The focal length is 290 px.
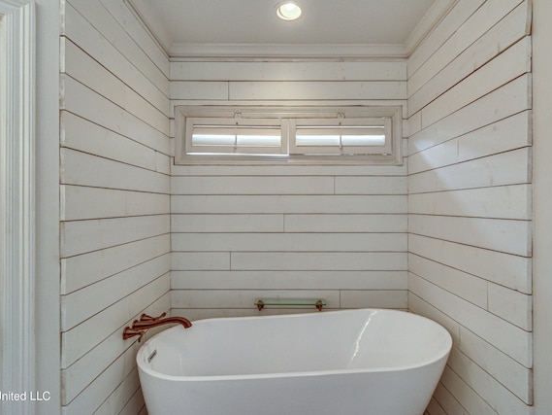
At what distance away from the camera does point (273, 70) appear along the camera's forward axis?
76.8 inches

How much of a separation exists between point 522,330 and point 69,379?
5.31 ft

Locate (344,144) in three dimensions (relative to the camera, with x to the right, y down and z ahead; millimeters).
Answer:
(481, -440, 1994)

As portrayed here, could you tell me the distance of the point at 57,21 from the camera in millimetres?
982

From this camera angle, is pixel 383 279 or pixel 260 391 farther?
pixel 383 279

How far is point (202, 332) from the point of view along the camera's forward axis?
5.45 feet

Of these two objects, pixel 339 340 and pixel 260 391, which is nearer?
pixel 260 391

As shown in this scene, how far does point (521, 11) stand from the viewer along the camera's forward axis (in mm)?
1034

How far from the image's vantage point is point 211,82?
196cm

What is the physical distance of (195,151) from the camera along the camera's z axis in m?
1.99

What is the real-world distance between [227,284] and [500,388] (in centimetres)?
149

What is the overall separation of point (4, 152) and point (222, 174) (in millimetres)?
1172

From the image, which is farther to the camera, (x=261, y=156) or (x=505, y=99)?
(x=261, y=156)

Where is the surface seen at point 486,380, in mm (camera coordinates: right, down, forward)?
(889, 729, 1207)

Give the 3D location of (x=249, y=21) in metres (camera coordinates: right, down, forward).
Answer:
(-0.15, -1.09, 1.68)

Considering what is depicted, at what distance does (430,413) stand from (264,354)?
104cm

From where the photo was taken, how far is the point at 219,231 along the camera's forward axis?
1.97 m

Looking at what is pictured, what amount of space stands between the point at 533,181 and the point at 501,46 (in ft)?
1.83

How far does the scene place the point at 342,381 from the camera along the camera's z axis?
1.17 meters

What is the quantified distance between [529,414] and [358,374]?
58 centimetres

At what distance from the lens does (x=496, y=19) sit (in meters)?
1.16
